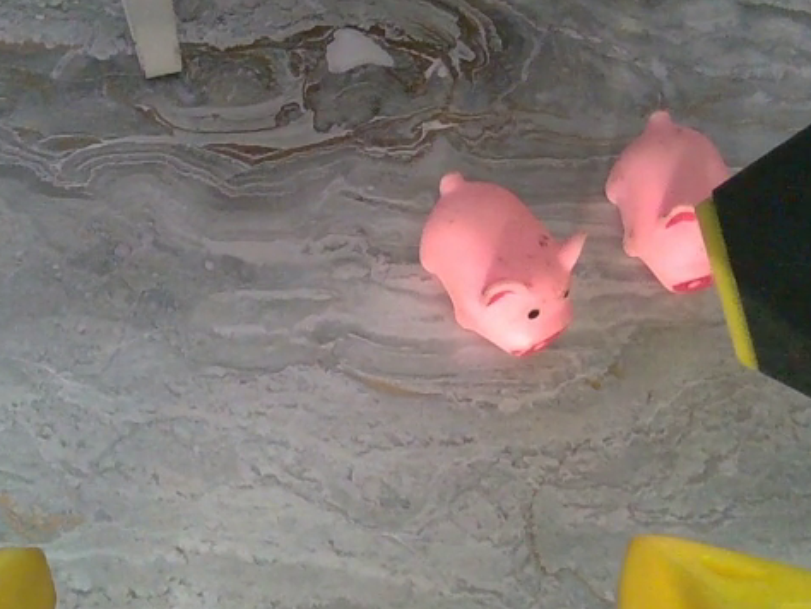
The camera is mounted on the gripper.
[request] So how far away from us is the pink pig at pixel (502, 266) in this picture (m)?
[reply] 0.165 m
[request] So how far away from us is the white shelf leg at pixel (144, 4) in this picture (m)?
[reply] 0.178 m
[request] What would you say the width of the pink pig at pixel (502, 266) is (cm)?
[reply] 4.2 cm
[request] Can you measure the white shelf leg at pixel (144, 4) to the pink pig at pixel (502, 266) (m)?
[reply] 0.117 m
